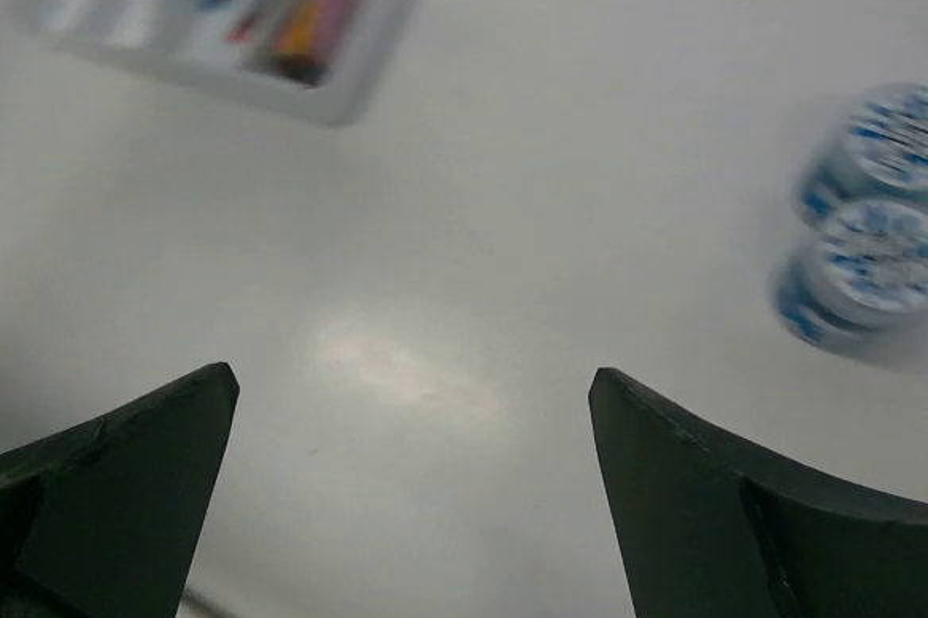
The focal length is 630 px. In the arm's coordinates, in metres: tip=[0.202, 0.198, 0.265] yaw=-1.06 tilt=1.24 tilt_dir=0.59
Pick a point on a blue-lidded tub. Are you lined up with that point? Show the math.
Blue-lidded tub: pixel (855, 283)
Going straight down, the gripper lands at: (527, 475)
Gap right in the image ≈ 0.175 m
Gap up in the image ≈ 0.083 m
Image right, in the arm's axes = (cos(yaw), sin(yaw)) = (cos(-1.06), sin(-1.06)) = (0.489, -0.872)
Image up, in the arm's axes = (-sin(yaw), cos(yaw)) = (0.872, 0.489)
Move = gap right × image right + gap up × image up = 0.175 × (0.489, -0.872) + 0.083 × (0.872, 0.489) = (0.158, -0.112) m
New position = tip + move = (0.202, 0.198) + (0.158, -0.112) = (0.360, 0.086) m
Distance to move = √(0.158² + (-0.112)²) = 0.194 m
Lined up (within 0.02 m)? 0.194 ≥ 0.02, so no
